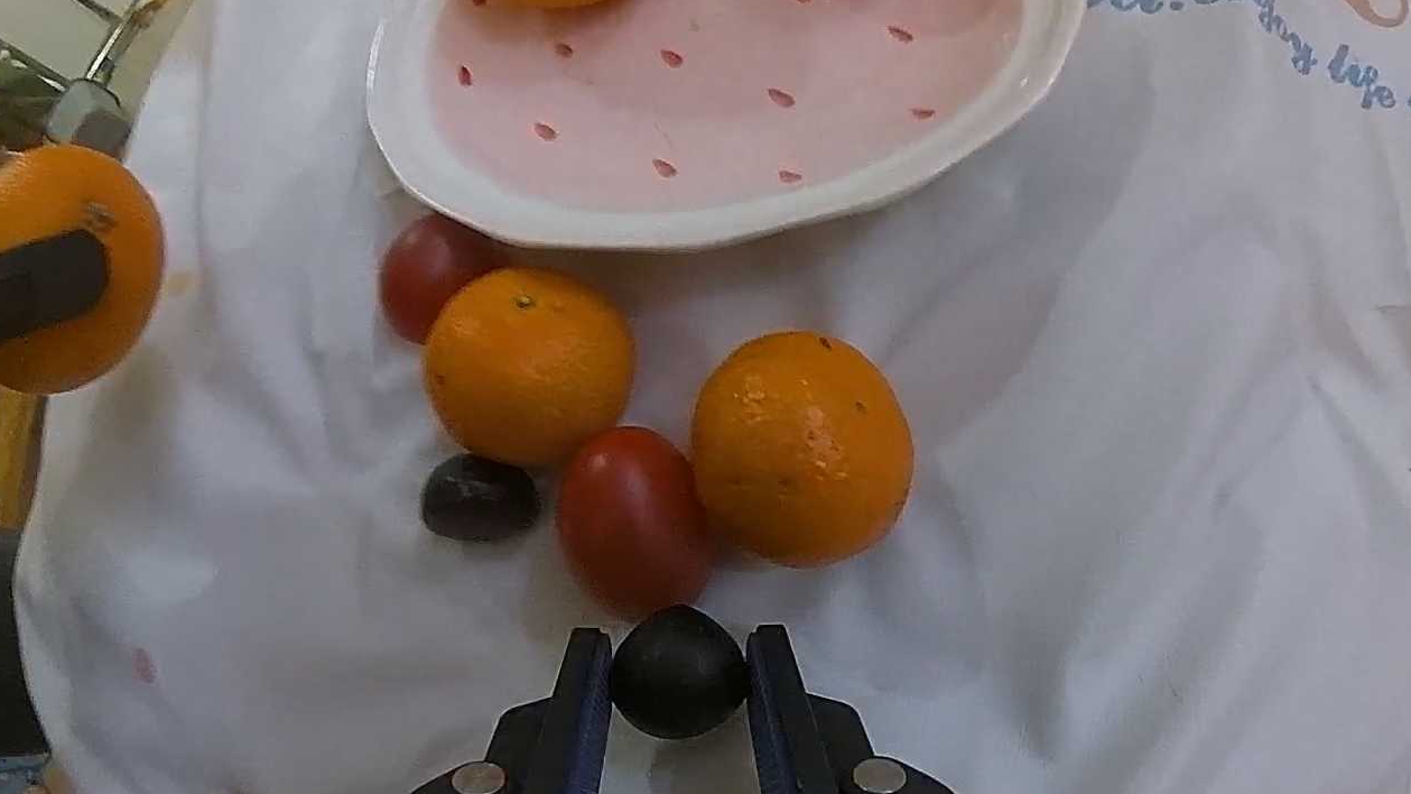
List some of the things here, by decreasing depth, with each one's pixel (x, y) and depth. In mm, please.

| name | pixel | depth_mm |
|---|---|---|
| red tomato | [436, 256] | 149 |
| red tomato | [632, 526] | 127 |

